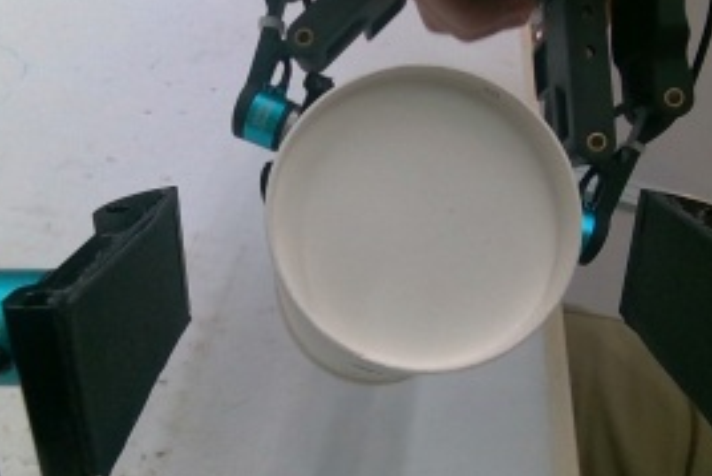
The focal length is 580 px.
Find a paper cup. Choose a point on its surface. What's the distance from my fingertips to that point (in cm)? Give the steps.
Where the fingertips would meet: at (402, 253), depth ≈ 11.4 cm
Paper cup: at (426, 200), depth ≈ 11.7 cm
Forward = object depth - fingertip depth = 11.7 - 11.4 = 0.3 cm
Right of the fingertips ≈ 0.5 cm
Down from the fingertips ≈ -1.0 cm
Distance = √(forward² + right² + down²) = √(0.3² + 0.5² + (-1.0)²) = 1.2 cm
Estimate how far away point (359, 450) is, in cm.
21.5
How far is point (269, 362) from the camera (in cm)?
23.4
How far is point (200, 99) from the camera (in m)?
0.341
